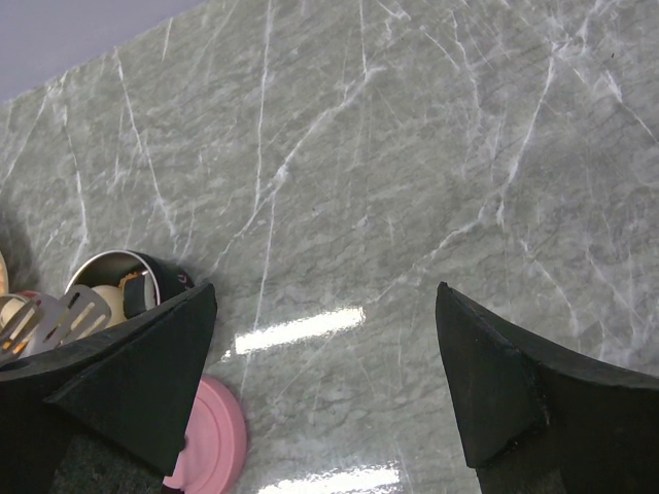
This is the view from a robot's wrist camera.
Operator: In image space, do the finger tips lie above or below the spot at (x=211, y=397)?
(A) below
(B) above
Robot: B
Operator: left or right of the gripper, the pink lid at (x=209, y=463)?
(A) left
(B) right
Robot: A
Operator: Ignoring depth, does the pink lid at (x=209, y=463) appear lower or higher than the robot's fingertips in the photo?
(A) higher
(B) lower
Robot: B
